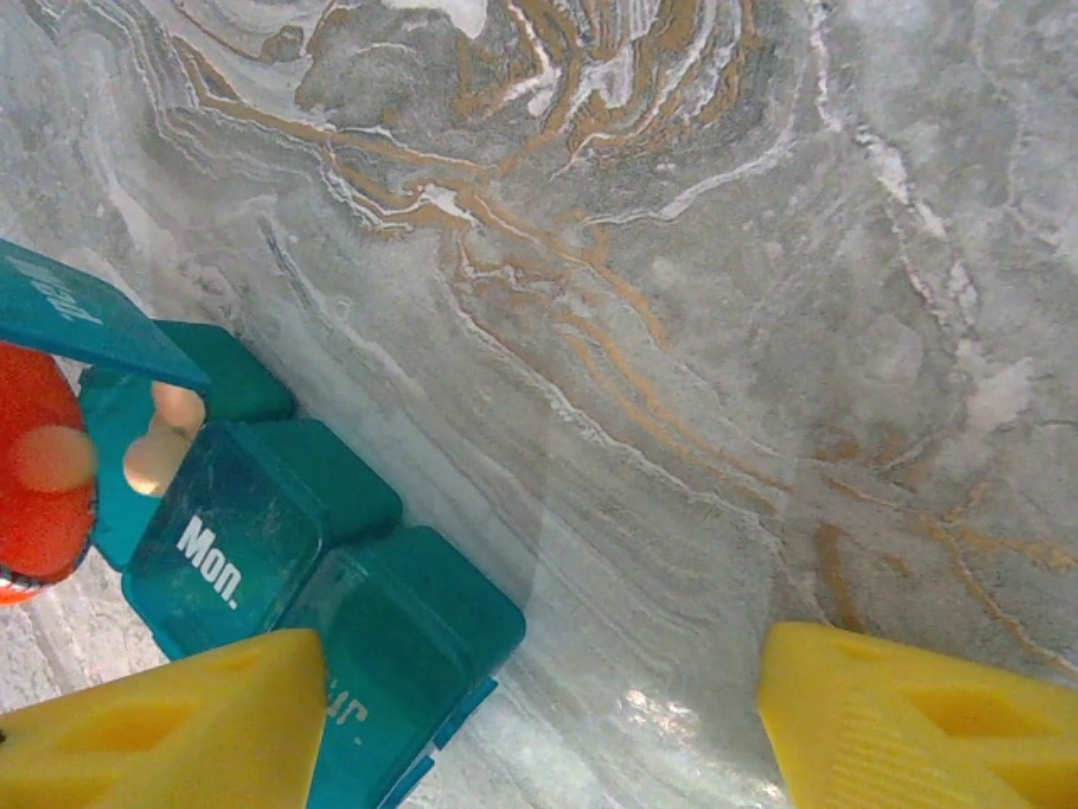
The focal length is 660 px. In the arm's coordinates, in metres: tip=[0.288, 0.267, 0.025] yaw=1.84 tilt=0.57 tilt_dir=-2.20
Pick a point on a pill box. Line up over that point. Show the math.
Pill box: pixel (287, 540)
Going straight down, the gripper lands at: (576, 627)
Offset right in the picture ≈ -0.036 m
Offset up in the picture ≈ 0.016 m
Picture right, in the arm's axes = (cos(yaw), sin(yaw)) = (cos(1.84), sin(1.84)) = (-0.266, 0.964)
Picture up, in the arm's axes = (-sin(yaw), cos(yaw)) = (-0.964, -0.266)
Move = offset right × picture right + offset up × picture up = -0.036 × (-0.266, 0.964) + 0.016 × (-0.964, -0.266) = (-0.006, -0.039) m
Goal = tip + move = (0.288, 0.267) + (-0.006, -0.039) = (0.282, 0.228) m
Length of the move = √((-0.006)² + (-0.039)²) = 0.039 m
Lined up before the move (within 0.02 m)? 0.039 ≥ 0.02, so no
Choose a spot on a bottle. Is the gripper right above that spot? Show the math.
Bottle: pixel (37, 487)
Going straight down, the gripper lands at: (576, 627)
Offset right in the picture ≈ -0.057 m
Offset up in the picture ≈ 0.026 m
Picture right, in the arm's axes = (cos(yaw), sin(yaw)) = (cos(1.84), sin(1.84)) = (-0.266, 0.964)
Picture up, in the arm's axes = (-sin(yaw), cos(yaw)) = (-0.964, -0.266)
Move = offset right × picture right + offset up × picture up = -0.057 × (-0.266, 0.964) + 0.026 × (-0.964, -0.266) = (-0.010, -0.062) m
Goal = tip + move = (0.288, 0.267) + (-0.010, -0.062) = (0.278, 0.205) m
Length of the move = √((-0.010)² + (-0.062)²) = 0.063 m
Lined up (within 0.02 m)? 0.063 ≥ 0.02, so no
